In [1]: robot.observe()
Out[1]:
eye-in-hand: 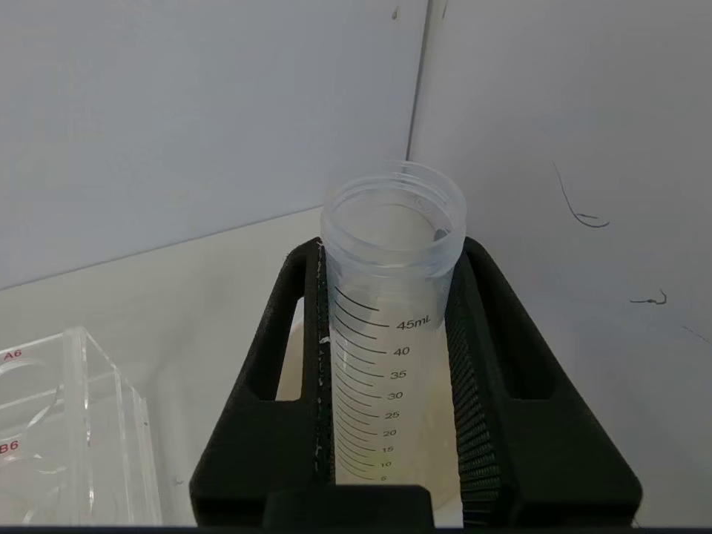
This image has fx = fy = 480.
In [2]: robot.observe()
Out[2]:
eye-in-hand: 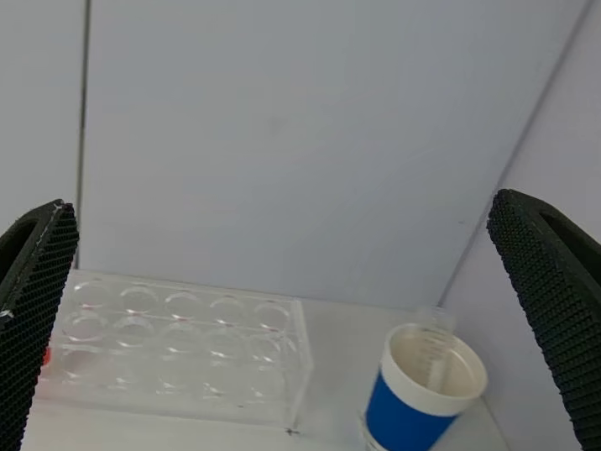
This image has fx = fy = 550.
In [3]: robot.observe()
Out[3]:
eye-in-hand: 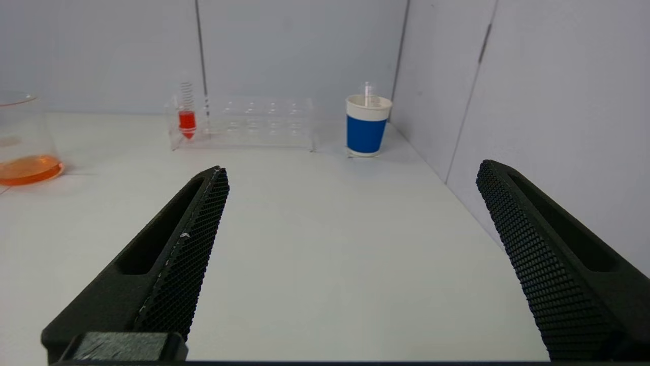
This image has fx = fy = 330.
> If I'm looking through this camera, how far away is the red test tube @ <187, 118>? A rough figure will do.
54 centimeters
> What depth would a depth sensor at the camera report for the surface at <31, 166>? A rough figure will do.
42 centimeters
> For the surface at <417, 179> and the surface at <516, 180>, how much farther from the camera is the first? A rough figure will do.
41 centimeters
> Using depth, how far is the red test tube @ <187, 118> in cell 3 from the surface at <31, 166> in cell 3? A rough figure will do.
21 centimeters
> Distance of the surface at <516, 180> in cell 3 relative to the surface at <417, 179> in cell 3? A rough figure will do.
42 centimeters
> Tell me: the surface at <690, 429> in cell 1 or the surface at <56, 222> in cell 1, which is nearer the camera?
the surface at <690, 429> in cell 1
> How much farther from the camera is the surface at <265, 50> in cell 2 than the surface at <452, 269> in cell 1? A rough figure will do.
34 centimeters
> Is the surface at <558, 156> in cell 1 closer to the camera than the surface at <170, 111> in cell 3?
yep
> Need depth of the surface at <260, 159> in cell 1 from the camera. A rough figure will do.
28 centimeters
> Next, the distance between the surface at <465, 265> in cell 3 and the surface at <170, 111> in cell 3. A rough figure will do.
49 centimeters
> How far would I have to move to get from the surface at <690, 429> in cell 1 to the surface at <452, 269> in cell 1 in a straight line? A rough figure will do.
13 centimeters
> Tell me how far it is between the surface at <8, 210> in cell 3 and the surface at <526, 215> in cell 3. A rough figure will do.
51 centimeters
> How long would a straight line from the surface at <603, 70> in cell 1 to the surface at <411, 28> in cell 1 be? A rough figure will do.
12 centimeters
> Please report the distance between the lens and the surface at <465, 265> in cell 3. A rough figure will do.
35 centimeters
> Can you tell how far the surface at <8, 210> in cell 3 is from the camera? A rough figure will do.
38 centimeters
